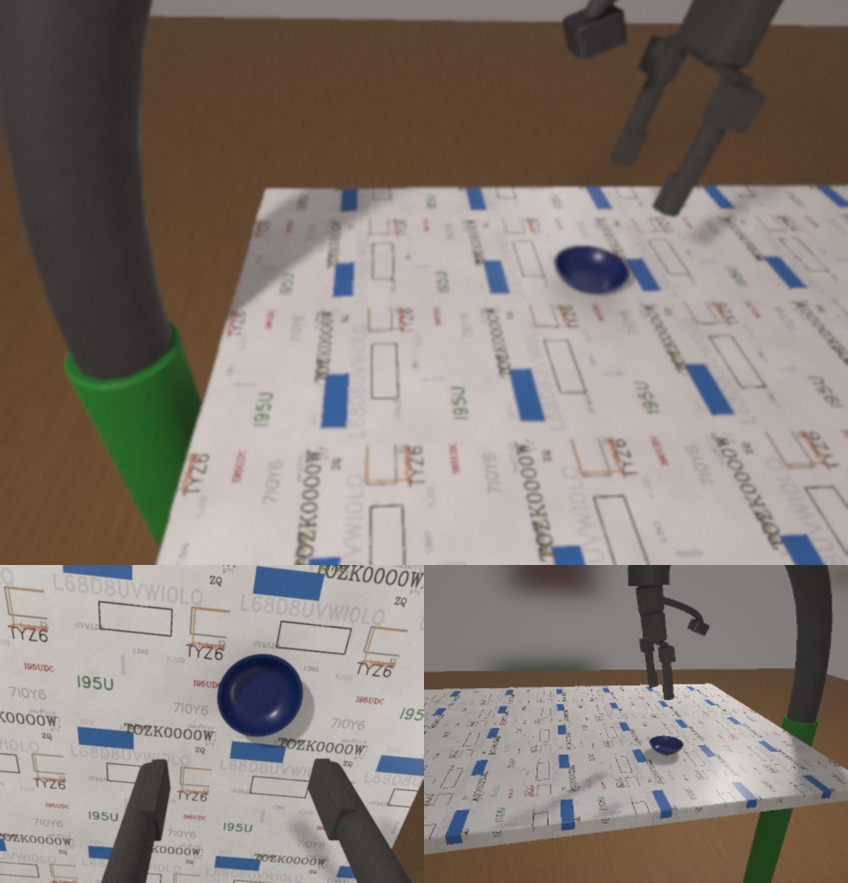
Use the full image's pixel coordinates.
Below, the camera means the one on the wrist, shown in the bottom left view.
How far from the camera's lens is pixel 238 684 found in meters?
0.25

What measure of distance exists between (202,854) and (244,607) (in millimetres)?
288

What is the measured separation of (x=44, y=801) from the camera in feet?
1.00

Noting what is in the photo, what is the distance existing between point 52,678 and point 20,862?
0.25 meters

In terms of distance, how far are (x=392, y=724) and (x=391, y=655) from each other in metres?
0.07

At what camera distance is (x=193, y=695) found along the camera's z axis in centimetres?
25.9

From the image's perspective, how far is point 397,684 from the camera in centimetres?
25.4

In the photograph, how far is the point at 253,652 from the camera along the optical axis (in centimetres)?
24.4

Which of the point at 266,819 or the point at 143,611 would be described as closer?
the point at 143,611

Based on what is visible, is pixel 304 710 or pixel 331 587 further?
pixel 304 710

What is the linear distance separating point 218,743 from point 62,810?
0.659 feet

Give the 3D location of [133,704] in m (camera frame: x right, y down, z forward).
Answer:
(-0.077, -0.020, 0.262)

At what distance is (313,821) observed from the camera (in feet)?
1.03

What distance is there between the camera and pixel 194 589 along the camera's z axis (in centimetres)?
22.5

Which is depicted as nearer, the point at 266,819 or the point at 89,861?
the point at 266,819

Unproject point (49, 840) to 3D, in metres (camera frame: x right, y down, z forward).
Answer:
(-0.200, 0.144, 0.326)

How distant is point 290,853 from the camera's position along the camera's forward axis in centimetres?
33.2

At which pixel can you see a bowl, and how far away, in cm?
(260,695), 25.4 cm
